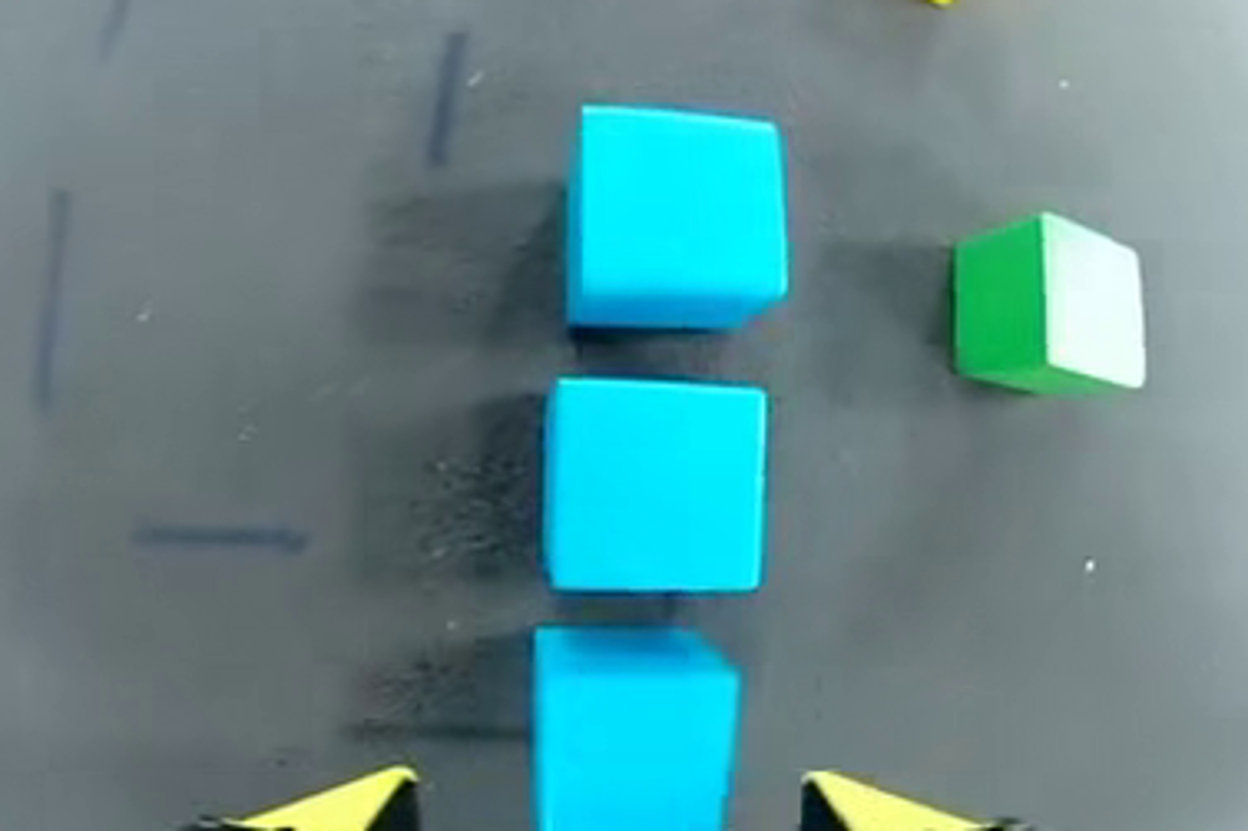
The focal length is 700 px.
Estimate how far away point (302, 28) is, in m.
0.106
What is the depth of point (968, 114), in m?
0.128
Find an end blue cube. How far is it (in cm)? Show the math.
Position in the image: (633, 739)
Edges: (531, 741), (736, 741)
Size in the image = 736 - 531 = 205 px
Real size ≈ 3.2 cm
Distance from the camera = focal length × real size / size in the image = 700 × 3.2 / 205 = 10.9 cm
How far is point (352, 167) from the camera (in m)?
0.112
